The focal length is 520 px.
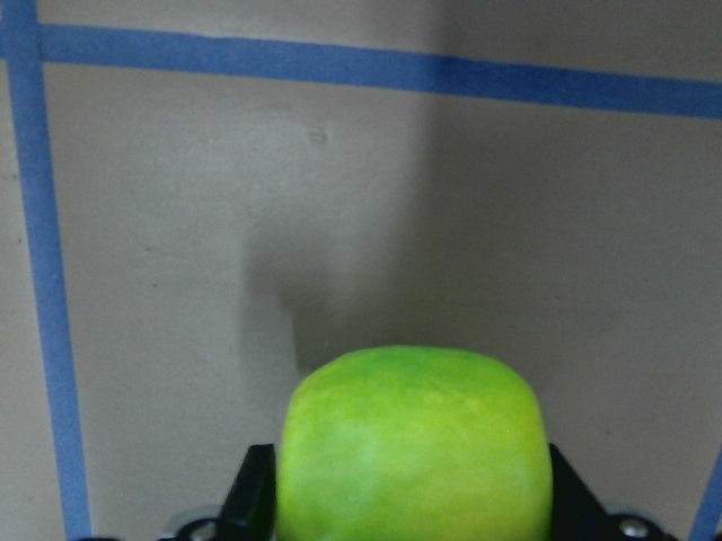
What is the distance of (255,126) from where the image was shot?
0.494 ft

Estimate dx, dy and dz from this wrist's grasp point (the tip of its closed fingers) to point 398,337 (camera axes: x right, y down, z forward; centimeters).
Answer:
(-0.1, -3.6, 1.3)

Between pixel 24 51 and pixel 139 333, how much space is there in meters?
0.089

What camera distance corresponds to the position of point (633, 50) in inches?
5.67

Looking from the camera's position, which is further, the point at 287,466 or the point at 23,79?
the point at 23,79

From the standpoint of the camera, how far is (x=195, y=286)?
0.167 meters

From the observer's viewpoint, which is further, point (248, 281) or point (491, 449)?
point (248, 281)

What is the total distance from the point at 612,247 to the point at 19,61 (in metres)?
0.182

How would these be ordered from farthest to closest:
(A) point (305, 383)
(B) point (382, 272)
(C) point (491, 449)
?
(B) point (382, 272) > (A) point (305, 383) > (C) point (491, 449)

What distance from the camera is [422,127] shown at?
15.1cm

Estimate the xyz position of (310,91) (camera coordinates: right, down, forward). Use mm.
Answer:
(-16, -50, 147)

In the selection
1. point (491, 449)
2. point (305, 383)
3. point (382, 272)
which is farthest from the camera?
point (382, 272)

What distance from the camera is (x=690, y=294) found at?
168mm

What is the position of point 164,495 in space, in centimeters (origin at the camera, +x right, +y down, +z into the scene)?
(-7.5, 8.4, 19.5)

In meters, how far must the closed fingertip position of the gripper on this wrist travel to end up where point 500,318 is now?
0.054

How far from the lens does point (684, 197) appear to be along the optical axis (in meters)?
0.158

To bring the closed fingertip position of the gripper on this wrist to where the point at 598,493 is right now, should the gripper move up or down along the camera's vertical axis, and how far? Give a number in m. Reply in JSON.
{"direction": "down", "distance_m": 0.025}

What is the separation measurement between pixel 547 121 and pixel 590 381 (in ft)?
0.294

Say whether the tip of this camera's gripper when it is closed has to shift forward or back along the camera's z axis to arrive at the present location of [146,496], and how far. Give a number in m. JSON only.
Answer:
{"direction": "forward", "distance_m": 0.034}

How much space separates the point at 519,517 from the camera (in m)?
0.113

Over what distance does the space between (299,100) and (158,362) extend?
98mm

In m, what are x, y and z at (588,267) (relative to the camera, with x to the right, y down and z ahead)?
(0.070, -0.001, 0.165)

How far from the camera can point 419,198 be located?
0.517ft

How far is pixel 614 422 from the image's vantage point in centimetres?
18.4

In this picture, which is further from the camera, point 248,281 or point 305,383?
point 248,281

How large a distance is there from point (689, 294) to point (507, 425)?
0.091m

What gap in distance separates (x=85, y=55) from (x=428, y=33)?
0.311 feet
